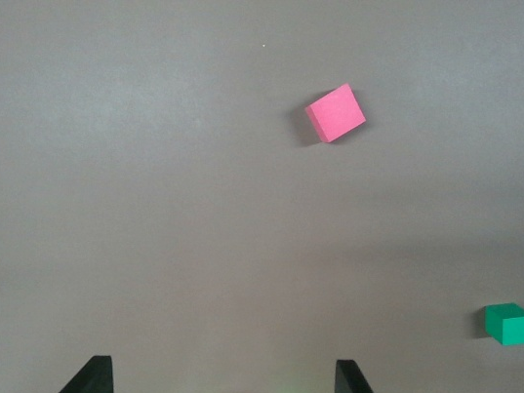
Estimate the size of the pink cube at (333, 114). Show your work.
True size ≈ 6.6 cm
Edges: (314, 126), (356, 101)
Size in pixels = √((356 − 314)² + (126 − 101)²) = 49 px
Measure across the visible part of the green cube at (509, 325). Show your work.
True size ≈ 7.1 cm
Edges: (509, 303), (509, 344)
Size in pixels = 344 − 303 = 41 px
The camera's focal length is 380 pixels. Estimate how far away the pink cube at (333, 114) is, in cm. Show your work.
Depth = focal length × true size / size in pixels = 380 × 6.6 / 49 = 51.2 cm
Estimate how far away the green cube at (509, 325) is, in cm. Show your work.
Depth = focal length × true size / size in pixels = 380 × 7.1 / 41 = 65.8 cm
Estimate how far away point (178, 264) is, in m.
0.66
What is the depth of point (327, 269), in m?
0.65
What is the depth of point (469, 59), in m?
0.56
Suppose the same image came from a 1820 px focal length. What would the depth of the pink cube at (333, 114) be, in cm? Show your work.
Depth = focal length × true size / size in pixels = 1820 × 6.6 / 49 = 245.1 cm
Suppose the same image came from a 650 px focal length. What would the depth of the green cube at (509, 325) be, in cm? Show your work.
Depth = focal length × true size / size in pixels = 650 × 7.1 / 41 = 112.6 cm
